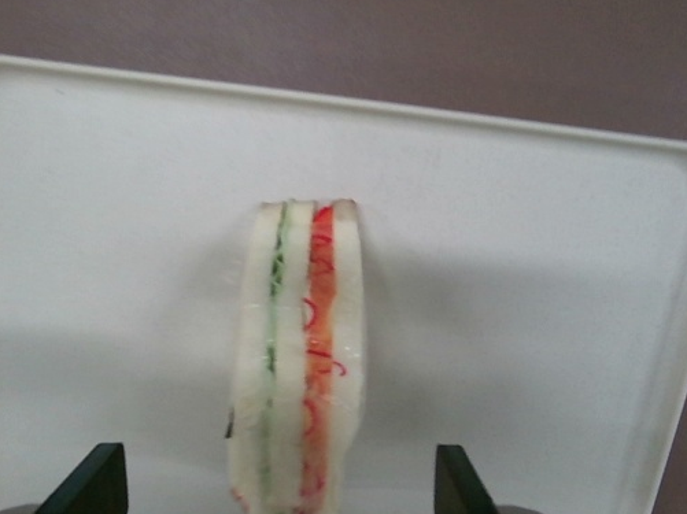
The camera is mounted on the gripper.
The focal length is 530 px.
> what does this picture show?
it shows a sandwich with green and reddish fillings on a white tray, with a gripper's dark fingertips at the bottom edge.
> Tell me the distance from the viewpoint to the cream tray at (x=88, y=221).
About 252mm
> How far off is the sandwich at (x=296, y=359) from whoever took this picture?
About 201mm
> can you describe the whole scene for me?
a wrapped sandwich with white bread and green and orange-red fillings is standing on a white tray. the tray sits on a brownish surface, and two dark gripper fingers poke in from the bottom of the view.
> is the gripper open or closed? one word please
open
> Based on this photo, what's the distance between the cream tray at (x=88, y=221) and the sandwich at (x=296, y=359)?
About 130mm
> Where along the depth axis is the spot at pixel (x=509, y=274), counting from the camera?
About 266mm
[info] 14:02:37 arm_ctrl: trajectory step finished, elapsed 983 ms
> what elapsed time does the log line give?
the log line gives an elapsed time of 983 ms.
